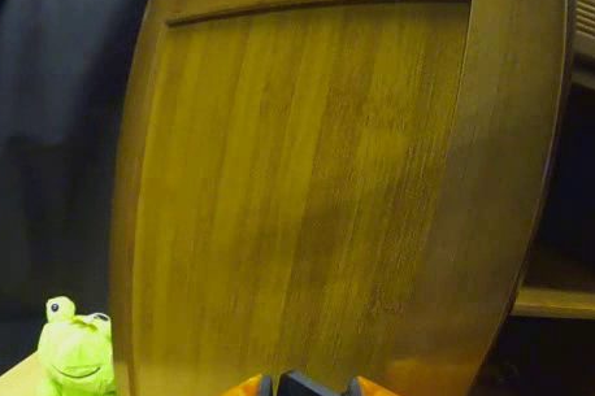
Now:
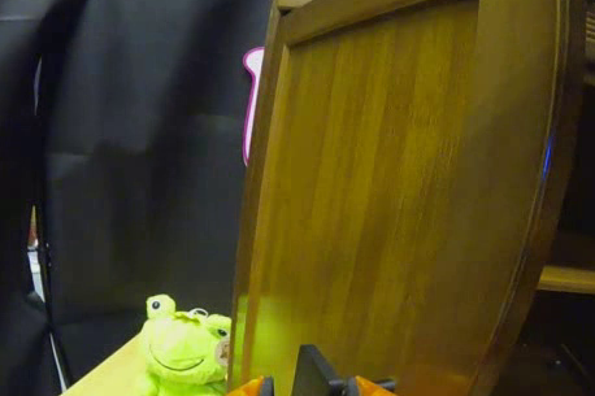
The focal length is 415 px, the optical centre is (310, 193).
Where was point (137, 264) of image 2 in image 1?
[52, 262]
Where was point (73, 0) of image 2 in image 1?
out of view
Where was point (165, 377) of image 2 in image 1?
[64, 383]
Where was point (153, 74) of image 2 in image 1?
[71, 64]
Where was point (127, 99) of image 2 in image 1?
[43, 90]
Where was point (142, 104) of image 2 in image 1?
[57, 95]
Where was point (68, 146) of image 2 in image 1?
out of view
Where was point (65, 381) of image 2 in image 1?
out of view
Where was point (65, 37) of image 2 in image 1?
out of view
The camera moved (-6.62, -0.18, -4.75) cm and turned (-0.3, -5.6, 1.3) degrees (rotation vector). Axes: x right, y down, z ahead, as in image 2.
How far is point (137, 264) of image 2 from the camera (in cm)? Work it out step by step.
Same point in image 1: (52, 262)
Lens distortion: too large to triangulate
Estimated depth ≈ 70.8 cm
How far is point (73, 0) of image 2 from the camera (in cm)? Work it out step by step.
Same point in image 1: out of view, so can't triangulate
Estimated depth ≈ 49.3 cm
